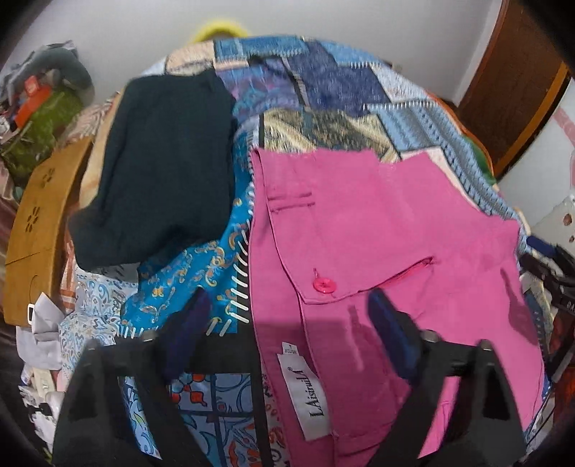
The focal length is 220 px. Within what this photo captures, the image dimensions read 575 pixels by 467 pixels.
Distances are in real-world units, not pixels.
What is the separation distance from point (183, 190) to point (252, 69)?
416 millimetres

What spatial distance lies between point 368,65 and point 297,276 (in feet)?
1.791

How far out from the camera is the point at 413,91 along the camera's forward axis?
1.232 feet

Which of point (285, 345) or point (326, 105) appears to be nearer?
point (285, 345)

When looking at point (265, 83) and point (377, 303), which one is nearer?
point (377, 303)

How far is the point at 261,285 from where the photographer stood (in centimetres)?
16.1

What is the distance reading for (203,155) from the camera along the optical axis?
0.209 m

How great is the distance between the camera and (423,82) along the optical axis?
1.310 metres

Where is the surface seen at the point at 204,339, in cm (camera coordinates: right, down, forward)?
(-5.9, 7.5, 13.2)

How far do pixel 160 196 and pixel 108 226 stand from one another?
90mm

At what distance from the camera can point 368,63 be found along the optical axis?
1.351 feet

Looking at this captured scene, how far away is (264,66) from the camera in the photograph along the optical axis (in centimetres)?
42.0

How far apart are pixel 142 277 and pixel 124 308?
5.8 centimetres

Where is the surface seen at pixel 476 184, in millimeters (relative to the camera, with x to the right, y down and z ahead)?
(335, -84, 282)

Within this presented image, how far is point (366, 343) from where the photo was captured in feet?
0.399

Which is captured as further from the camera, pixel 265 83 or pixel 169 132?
pixel 265 83

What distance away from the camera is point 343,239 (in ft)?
0.635
